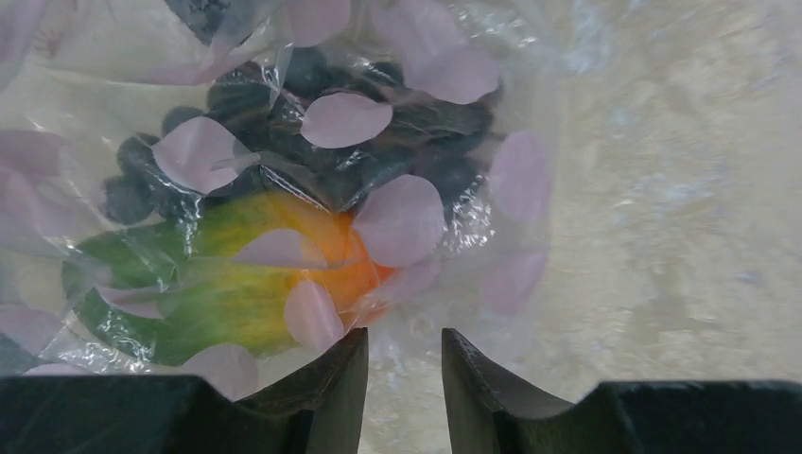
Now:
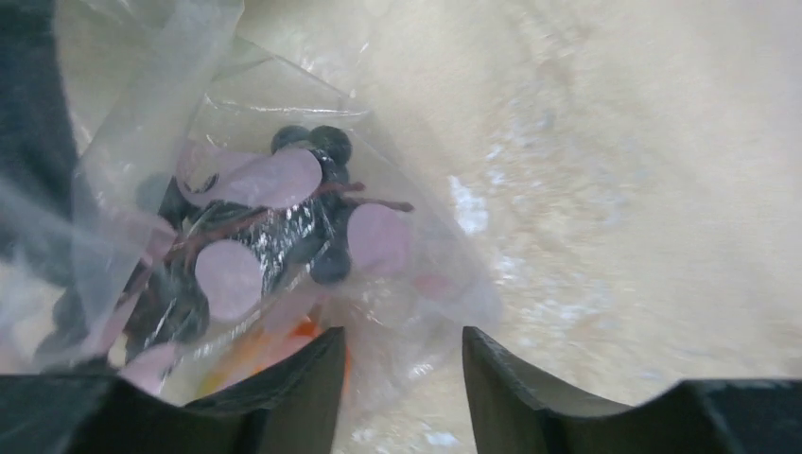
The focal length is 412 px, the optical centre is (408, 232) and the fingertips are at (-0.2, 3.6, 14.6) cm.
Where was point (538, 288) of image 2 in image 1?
[651, 157]
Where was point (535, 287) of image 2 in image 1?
[648, 155]
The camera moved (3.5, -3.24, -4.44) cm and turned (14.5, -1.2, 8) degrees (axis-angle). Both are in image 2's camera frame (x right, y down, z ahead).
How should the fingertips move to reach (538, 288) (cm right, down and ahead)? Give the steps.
In image 1: (651, 157)
Lens distortion: small
Corrected for the turn = (651, 157) rotated by (-14.5, 1.2, -8) degrees = (651, 228)
Disparity in x = 651 - 538 = 113 px
Pixels from centre = 651 - 408 = 243 px
Depth = (focal length * move right - pixels from centre * move ahead) / disparity = (412 * 3.5 - 243 * (-4.44)) / 113 = (1442 - (-1078.92)) / 113 = 2520.92 / 113 = 22.3 cm
Right of the camera = (x - centre x) * depth / focal length = (538 - 408) * 22.3 / 412 = 7.0 cm
Down from the camera = (y - centre y) * depth / focal length = (288 - 232) * 22.3 / 412 = 3.0 cm
From the fingertips = (right, down, depth) - fingertips = (7.0, 3.0, 22.3) - (-0.2, 3.6, 14.6) = (7.2, -0.6, 7.7) cm
Between the fingers? no
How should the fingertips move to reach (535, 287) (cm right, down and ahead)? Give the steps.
In image 1: (648, 155)
Lens distortion: small
Corrected for the turn = (648, 155) rotated by (-14.5, 1.2, -8) degrees = (648, 227)
Disparity in x = 648 - 535 = 113 px
Pixels from centre = 648 - 408 = 240 px
Depth = (focal length * move right - pixels from centre * move ahead) / disparity = (412 * 3.5 - 240 * (-4.44)) / 113 = (1442 - (-1065.6)) / 113 = 2507.6 / 113 = 22.2 cm
Right of the camera = (x - centre x) * depth / focal length = (535 - 408) * 22.2 / 412 = 6.8 cm
Down from the camera = (y - centre y) * depth / focal length = (287 - 232) * 22.2 / 412 = 3.0 cm
From the fingertips = (right, down, depth) - fingertips = (6.8, 3.0, 22.2) - (-0.2, 3.6, 14.6) = (7.0, -0.6, 7.6) cm
Between the fingers? no
